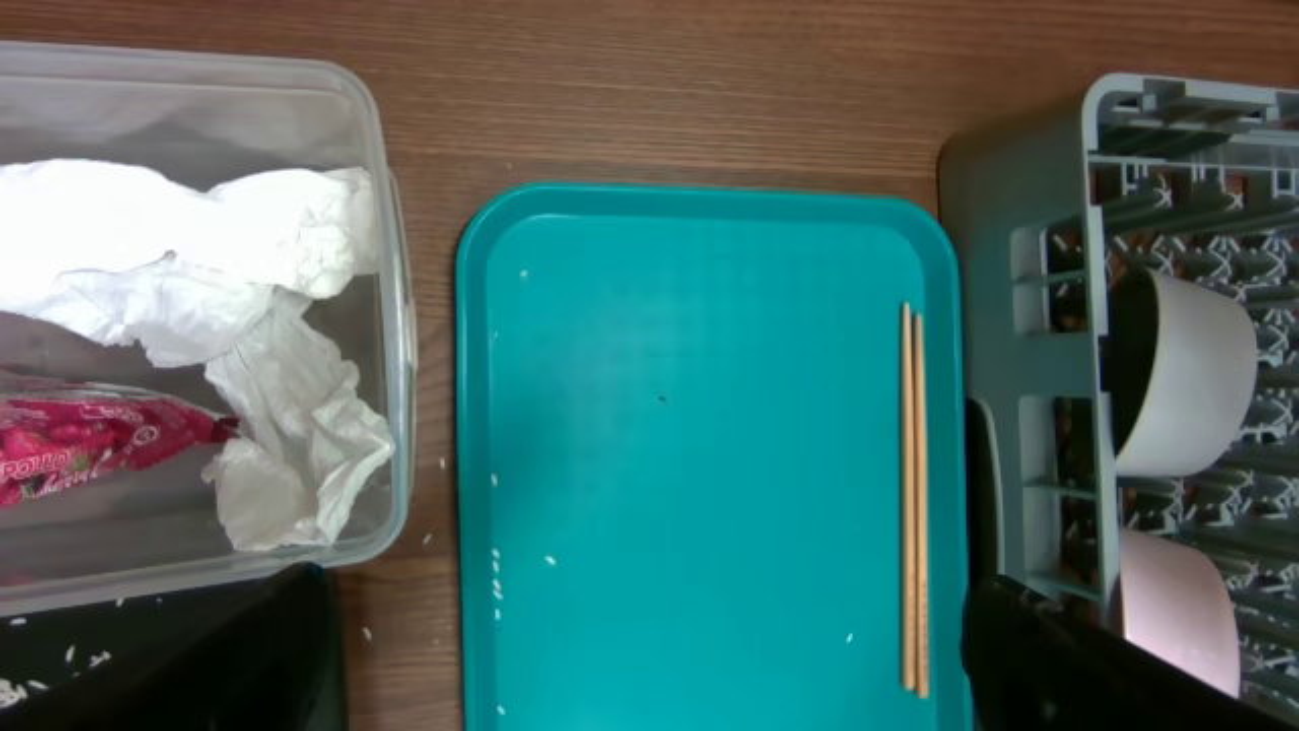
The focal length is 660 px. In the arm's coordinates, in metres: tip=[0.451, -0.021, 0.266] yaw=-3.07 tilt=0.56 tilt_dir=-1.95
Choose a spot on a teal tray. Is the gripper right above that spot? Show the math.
Teal tray: pixel (678, 338)
Spot straight below the gripper: (514, 450)
Gap right in the picture ≈ 0.092 m
Gap up in the picture ≈ 0.064 m
Picture right, in the arm's axes = (cos(yaw), sin(yaw)) = (cos(-3.07), sin(-3.07)) = (-0.997, -0.072)
Picture up, in the arm's axes = (-sin(yaw), cos(yaw)) = (0.072, -0.997)
Move = gap right × picture right + gap up × picture up = 0.092 × (-0.997, -0.072) + 0.064 × (0.072, -0.997) = (-0.087, -0.070) m
Goal = tip + move = (0.451, -0.021) + (-0.087, -0.070) = (0.364, -0.091) m
Length of the move = √((-0.087)² + (-0.070)²) = 0.112 m
Lined up (within 0.02 m)? 0.112 ≥ 0.02, so no
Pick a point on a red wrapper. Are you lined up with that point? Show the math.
Red wrapper: pixel (84, 429)
Spot straight below the gripper: (514, 450)
Gap right in the picture ≈ -0.163 m
Gap up in the picture ≈ 0.014 m
Picture right, in the arm's axes = (cos(yaw), sin(yaw)) = (cos(-3.07), sin(-3.07)) = (-0.997, -0.072)
Picture up, in the arm's axes = (-sin(yaw), cos(yaw)) = (0.072, -0.997)
Move = gap right × picture right + gap up × picture up = -0.163 × (-0.997, -0.072) + 0.014 × (0.072, -0.997) = (0.164, -0.002) m
Goal = tip + move = (0.451, -0.021) + (0.164, -0.002) = (0.615, -0.023) m
Length of the move = √(0.164² + (-0.002)²) = 0.164 m
Lined up (within 0.02 m)? 0.164 ≥ 0.02, so no
